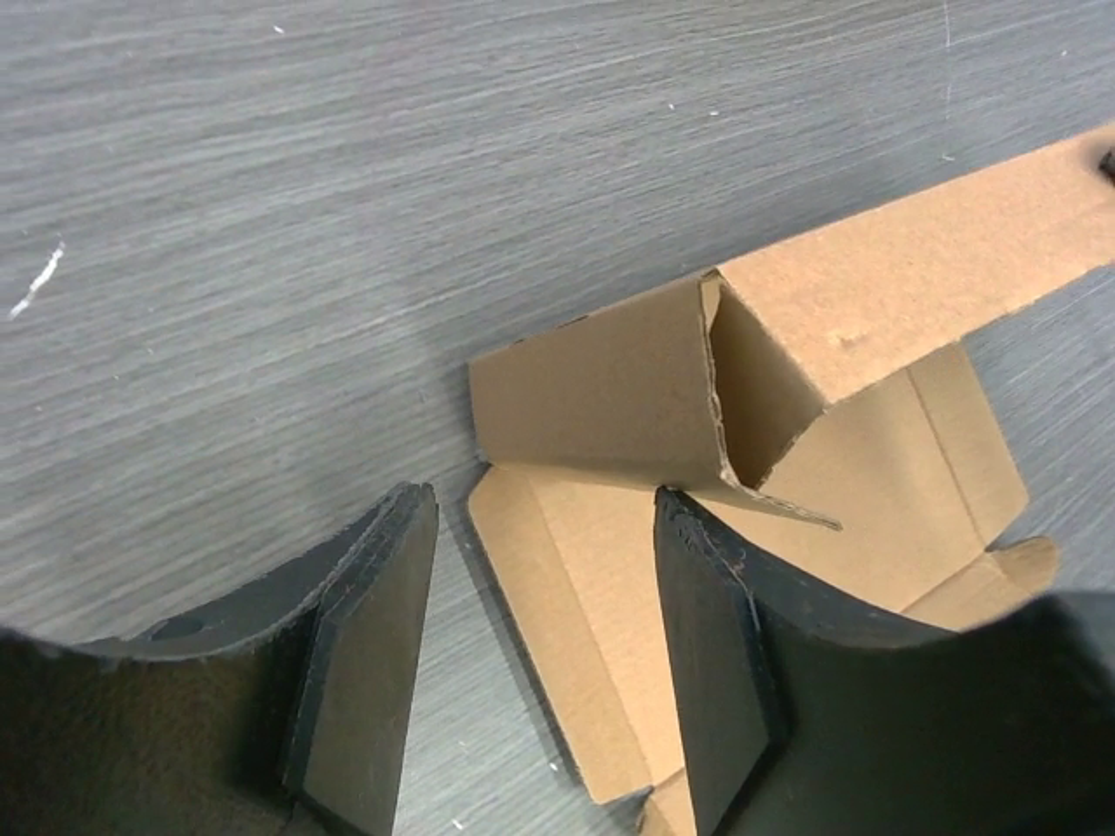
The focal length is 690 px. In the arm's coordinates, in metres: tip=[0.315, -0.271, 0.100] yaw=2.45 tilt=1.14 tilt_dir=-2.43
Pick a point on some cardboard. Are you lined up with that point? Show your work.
Cardboard: pixel (791, 384)
Spot straight below the gripper: (457, 530)
Error right in the image ~ 0.020 m
Error up in the image ~ 0.014 m
Image right, in the arm's axes = (cos(yaw), sin(yaw)) = (cos(2.45), sin(2.45)) = (-0.770, 0.638)
Image up, in the arm's axes = (-sin(yaw), cos(yaw)) = (-0.638, -0.770)
Move = error right * image right + error up * image up = 0.020 * (-0.770, 0.638) + 0.014 * (-0.638, -0.770) = (-0.024, 0.002) m
Target = tip + move = (0.315, -0.271) + (-0.024, 0.002) = (0.291, -0.269) m
Length of the move = sqrt((-0.024)**2 + 0.002**2) = 0.024 m
Lined up (within 0.02 m)? 0.024 >= 0.02, so no
